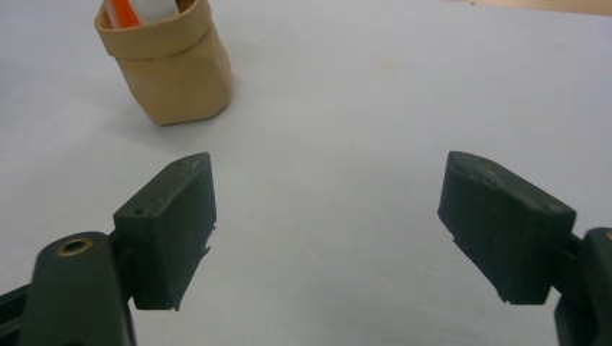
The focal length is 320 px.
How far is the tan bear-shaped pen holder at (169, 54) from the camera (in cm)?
20.5
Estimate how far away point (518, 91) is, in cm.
22.7
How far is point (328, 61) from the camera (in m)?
0.273
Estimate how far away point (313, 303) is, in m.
0.146
